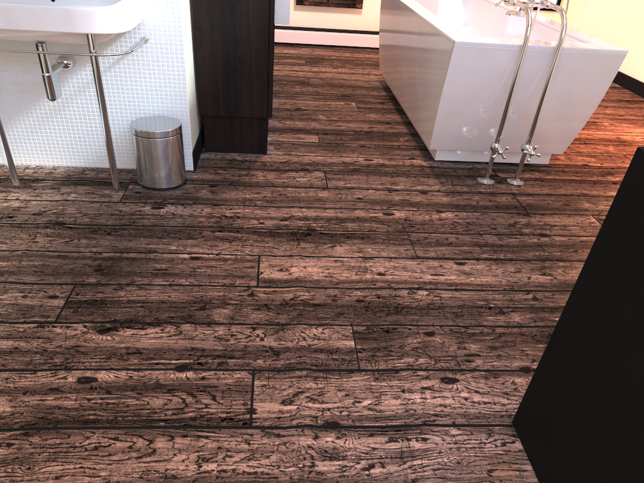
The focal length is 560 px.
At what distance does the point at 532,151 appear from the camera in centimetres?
267

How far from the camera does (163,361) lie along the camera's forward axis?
5.19 feet

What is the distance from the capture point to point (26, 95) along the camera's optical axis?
2.46 meters

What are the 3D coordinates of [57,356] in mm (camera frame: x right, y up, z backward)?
(-746, -261, -1572)

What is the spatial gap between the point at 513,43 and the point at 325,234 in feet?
4.02

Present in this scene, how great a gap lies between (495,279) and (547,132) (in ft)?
3.92

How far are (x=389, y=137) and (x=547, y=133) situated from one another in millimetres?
893

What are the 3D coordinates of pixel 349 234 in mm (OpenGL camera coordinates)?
(111, 118, -2271)

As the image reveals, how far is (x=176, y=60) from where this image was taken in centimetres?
242

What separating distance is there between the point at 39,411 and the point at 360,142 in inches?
90.8

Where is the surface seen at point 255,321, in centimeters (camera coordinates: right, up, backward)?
(-21, -18, -176)

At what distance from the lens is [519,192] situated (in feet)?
9.01

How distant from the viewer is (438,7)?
4281 millimetres

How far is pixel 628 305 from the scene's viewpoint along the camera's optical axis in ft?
3.28

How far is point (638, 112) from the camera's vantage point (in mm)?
4171

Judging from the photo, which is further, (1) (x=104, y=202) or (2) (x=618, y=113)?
(2) (x=618, y=113)

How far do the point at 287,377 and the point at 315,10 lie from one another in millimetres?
4880

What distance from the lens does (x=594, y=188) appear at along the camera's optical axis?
286 centimetres

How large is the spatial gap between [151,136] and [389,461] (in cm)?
168

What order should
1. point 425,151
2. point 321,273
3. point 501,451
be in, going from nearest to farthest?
1. point 501,451
2. point 321,273
3. point 425,151

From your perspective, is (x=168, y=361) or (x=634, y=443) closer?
(x=634, y=443)

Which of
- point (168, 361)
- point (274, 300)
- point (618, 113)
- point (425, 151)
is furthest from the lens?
point (618, 113)
